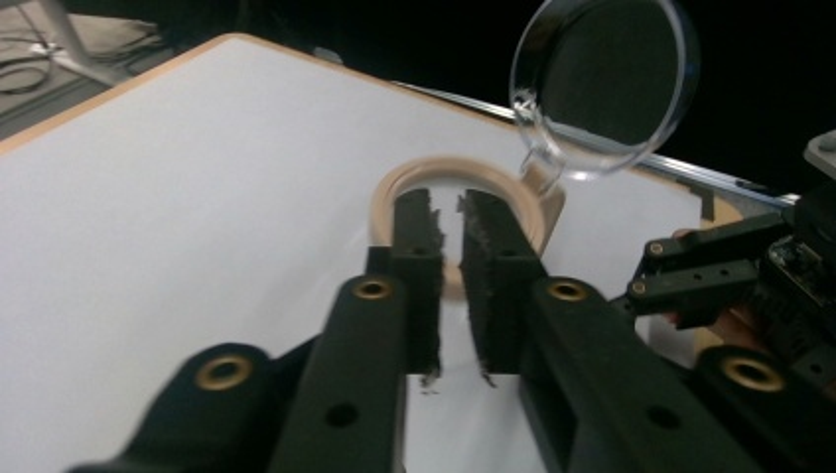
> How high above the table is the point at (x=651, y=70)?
It's 16.0 centimetres up.
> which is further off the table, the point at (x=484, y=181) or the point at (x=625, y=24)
The point at (x=625, y=24) is higher.
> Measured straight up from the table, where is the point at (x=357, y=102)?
Its height is 0.0 centimetres.
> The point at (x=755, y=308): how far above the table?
Its height is 9.3 centimetres.
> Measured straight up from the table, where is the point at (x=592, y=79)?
It's 14.5 centimetres up.
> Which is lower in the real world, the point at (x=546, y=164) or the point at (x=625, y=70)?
It's the point at (x=546, y=164).
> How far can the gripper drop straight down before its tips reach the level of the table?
The tips are 15.4 centimetres up.
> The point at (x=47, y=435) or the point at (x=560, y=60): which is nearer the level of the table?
It's the point at (x=47, y=435).
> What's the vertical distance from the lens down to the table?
It's 23.1 centimetres up.
